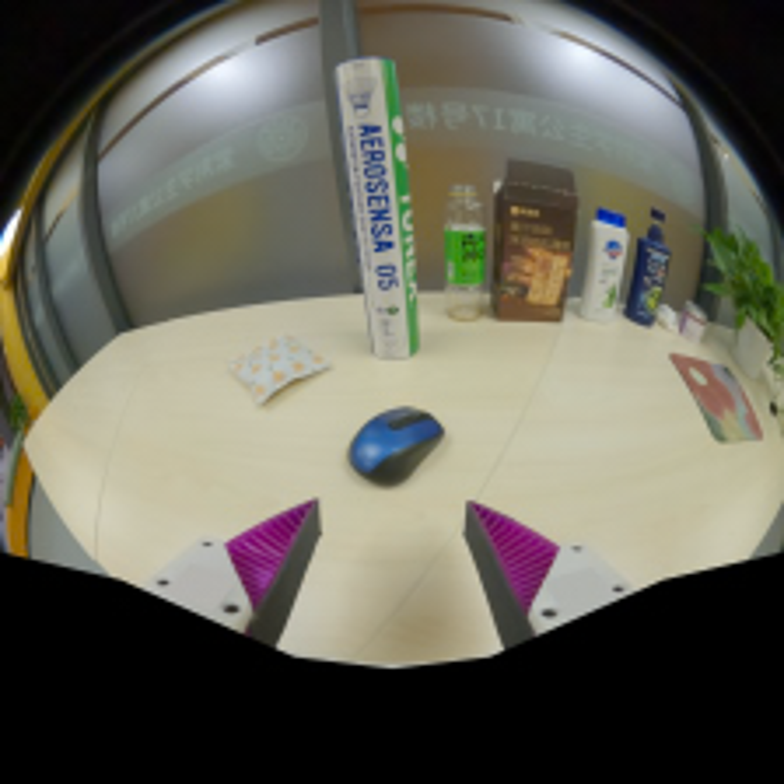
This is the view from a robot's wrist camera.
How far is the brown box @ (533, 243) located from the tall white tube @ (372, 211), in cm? Around 24 centimeters, point to point.
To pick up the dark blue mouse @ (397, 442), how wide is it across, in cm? About 7 centimeters across.
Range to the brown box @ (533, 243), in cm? Maybe 36 centimeters.
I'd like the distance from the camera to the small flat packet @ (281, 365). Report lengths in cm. The depth is 37 centimeters.
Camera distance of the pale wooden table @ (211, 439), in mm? 316 millimeters or so.
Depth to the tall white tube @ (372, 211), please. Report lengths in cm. 28 centimeters, roughly.
